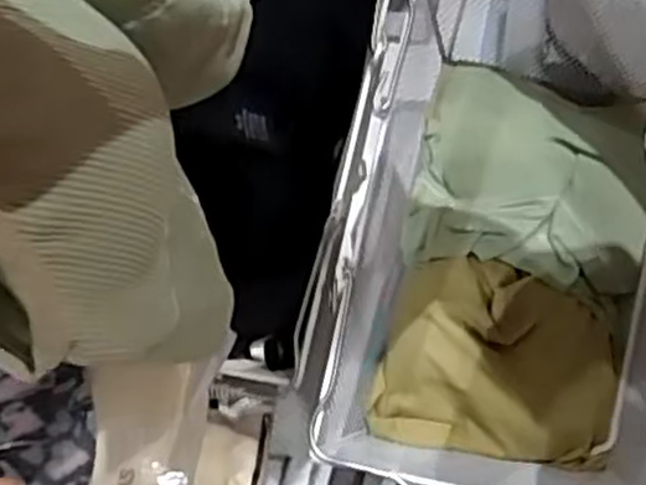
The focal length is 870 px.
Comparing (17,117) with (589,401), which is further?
(589,401)

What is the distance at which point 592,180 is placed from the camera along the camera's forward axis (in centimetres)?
63.9

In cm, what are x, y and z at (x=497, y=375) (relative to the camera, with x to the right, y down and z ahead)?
(12.4, 9.4, 61.0)

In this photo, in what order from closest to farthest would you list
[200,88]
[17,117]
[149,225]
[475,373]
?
[17,117] → [149,225] → [200,88] → [475,373]

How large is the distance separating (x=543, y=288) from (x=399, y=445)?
157 millimetres

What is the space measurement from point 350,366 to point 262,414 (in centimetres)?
8.8

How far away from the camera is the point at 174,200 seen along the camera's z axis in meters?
0.359

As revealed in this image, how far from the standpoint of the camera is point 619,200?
25.01 inches

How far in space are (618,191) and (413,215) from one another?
6.05 inches

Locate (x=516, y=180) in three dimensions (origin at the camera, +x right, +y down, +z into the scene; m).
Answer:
(0.145, -0.046, 0.644)

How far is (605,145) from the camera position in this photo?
636 millimetres

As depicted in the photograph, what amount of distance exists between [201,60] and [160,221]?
0.105 metres

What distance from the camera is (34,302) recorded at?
0.273m

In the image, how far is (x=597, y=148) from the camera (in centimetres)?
63.5

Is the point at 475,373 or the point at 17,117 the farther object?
the point at 475,373

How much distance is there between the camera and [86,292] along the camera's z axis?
288mm

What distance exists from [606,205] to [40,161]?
50.2cm

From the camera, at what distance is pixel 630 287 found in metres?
0.648

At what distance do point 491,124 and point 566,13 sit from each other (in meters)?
0.134

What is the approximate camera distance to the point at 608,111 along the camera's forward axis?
660 millimetres

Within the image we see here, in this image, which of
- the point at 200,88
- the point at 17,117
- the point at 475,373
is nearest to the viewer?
the point at 17,117

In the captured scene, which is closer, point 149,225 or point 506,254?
point 149,225

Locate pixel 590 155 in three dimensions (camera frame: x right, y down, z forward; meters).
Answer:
(0.199, -0.065, 0.636)
